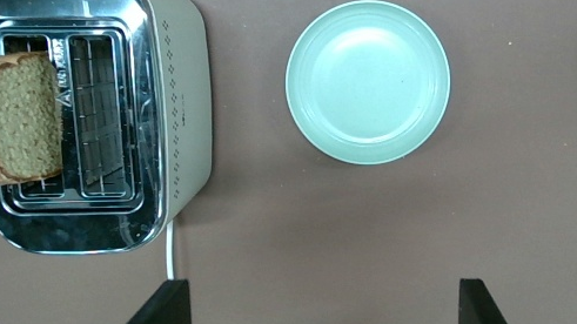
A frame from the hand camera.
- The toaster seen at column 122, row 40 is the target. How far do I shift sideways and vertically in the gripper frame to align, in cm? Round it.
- Left by 18 centimetres / up by 11 centimetres.
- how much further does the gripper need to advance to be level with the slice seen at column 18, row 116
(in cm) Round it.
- 20 centimetres.
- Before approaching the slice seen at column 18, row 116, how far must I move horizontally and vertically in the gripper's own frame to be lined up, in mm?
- Left by 259 millimetres / up by 45 millimetres.
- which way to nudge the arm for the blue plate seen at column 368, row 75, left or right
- Right.
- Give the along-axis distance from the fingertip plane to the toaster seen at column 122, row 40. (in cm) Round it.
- 22 centimetres.
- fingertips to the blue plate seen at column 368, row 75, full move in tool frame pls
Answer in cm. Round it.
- Right by 3 centimetres / up by 8 centimetres / forward by 41 centimetres.
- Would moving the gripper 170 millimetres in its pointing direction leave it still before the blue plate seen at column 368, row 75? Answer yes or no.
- Yes.
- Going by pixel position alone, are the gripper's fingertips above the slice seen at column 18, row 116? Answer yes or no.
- No.
